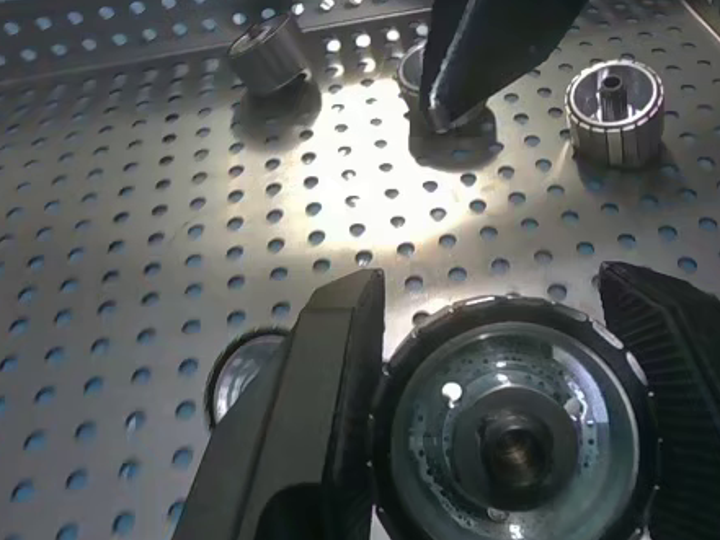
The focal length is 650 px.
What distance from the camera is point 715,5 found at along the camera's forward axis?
0.278 metres

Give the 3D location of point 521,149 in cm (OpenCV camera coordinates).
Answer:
(6.5, -4.8, 25.0)

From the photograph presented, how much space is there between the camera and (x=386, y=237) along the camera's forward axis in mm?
233

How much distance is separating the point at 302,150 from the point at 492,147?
79 mm

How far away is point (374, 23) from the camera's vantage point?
1.054 ft

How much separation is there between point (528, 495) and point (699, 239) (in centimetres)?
16.6

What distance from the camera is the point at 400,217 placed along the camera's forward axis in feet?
0.783

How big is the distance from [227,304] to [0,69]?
0.728 feet

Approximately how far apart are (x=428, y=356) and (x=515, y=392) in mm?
13

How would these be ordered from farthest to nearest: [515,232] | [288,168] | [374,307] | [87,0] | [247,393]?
1. [87,0]
2. [288,168]
3. [515,232]
4. [374,307]
5. [247,393]

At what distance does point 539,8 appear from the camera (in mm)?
103

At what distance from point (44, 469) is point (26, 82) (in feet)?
0.736

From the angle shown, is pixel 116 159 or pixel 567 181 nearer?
pixel 567 181

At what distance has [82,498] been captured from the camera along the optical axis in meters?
0.193

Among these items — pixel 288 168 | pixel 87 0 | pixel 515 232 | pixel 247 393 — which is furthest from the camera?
pixel 87 0

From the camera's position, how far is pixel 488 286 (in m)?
0.212

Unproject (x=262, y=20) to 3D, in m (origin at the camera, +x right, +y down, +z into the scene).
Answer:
(-0.050, -0.128, 0.328)

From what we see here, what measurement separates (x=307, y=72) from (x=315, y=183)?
0.247ft

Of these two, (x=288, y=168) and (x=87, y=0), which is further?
(x=87, y=0)

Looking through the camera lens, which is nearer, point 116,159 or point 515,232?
point 515,232

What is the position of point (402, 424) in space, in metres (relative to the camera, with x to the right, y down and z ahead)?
(0.006, 0.021, 0.087)

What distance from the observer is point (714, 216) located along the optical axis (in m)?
0.215

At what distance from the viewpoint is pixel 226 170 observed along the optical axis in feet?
0.886
